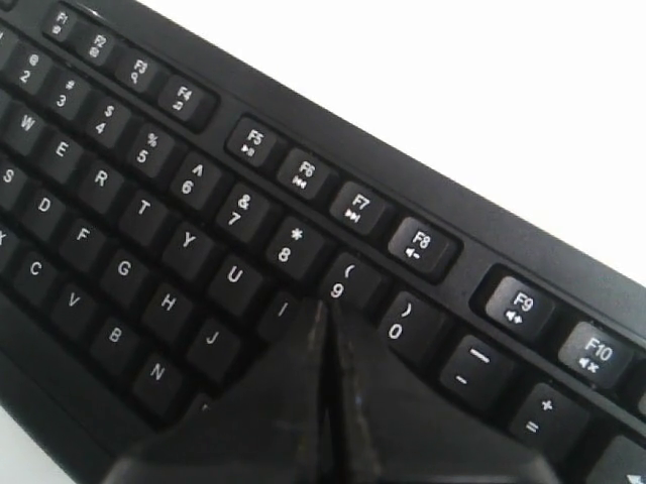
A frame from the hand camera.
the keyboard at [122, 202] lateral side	left
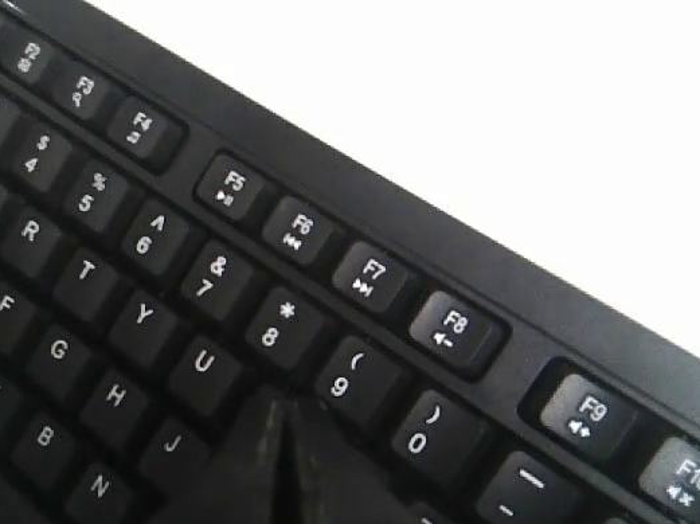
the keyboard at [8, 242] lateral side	left
